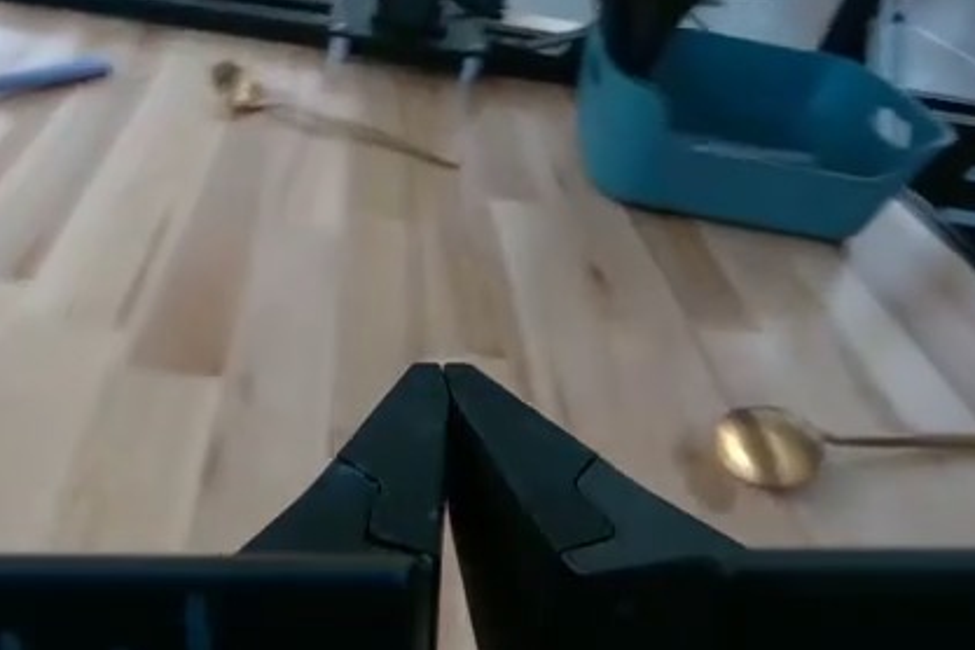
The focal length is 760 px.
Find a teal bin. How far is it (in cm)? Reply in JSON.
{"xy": [737, 99], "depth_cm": 54.6}
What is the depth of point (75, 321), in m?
0.32
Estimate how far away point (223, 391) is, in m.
0.30
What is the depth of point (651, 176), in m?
0.45
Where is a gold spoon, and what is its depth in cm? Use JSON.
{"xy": [770, 445], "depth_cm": 31.3}
